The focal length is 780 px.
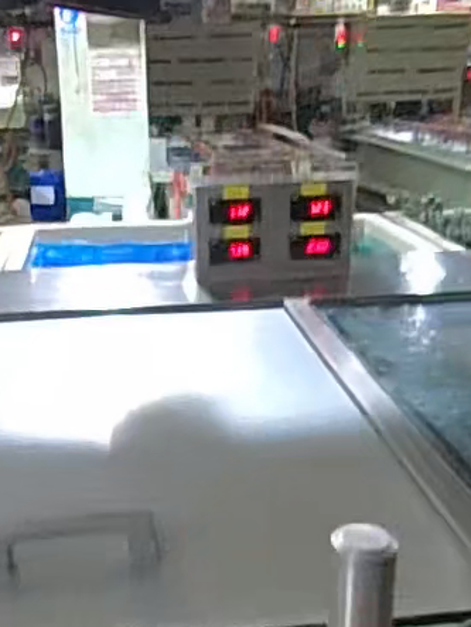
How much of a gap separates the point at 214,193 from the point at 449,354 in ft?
1.74

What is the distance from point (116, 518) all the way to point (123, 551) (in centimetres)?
2.7

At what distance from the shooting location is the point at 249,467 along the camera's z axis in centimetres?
75.1

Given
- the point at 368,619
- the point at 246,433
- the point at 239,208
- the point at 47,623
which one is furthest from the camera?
the point at 239,208

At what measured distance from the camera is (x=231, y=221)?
1455 millimetres

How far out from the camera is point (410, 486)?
747 mm

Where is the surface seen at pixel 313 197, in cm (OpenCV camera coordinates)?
(14.4, -21.7, 148.6)

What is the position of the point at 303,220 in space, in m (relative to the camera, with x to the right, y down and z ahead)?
(0.127, -0.176, 1.493)

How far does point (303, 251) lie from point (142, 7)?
21.19 inches

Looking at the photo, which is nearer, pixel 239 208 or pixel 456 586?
pixel 456 586

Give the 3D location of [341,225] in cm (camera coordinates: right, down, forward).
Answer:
(19.8, -16.4, 149.3)

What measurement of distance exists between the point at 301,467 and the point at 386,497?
0.272 feet

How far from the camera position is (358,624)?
488 mm

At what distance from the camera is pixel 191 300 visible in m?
1.53

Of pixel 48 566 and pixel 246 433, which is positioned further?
pixel 246 433

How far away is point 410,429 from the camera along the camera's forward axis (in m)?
0.86

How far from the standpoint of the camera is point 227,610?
0.63 meters

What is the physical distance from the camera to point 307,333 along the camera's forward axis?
1.20 meters

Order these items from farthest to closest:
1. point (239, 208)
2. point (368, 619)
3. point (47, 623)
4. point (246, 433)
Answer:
point (239, 208) > point (246, 433) > point (47, 623) > point (368, 619)

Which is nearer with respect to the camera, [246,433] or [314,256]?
[246,433]

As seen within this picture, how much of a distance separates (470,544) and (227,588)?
8.16 inches

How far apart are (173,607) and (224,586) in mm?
45

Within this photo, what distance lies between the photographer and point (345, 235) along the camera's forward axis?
1493 mm
